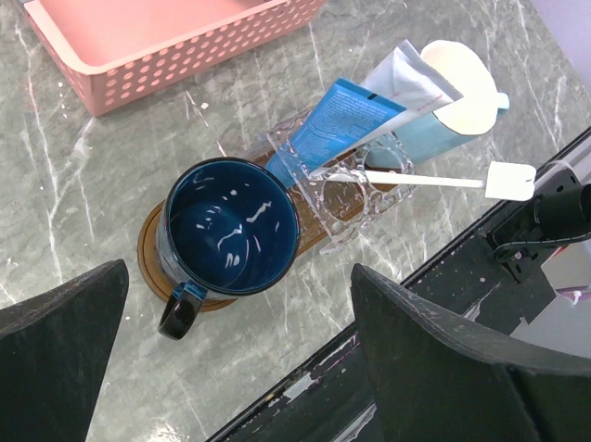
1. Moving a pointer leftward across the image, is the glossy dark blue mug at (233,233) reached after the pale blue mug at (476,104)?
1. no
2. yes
2
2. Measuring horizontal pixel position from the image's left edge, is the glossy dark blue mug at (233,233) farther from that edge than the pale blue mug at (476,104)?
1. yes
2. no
2
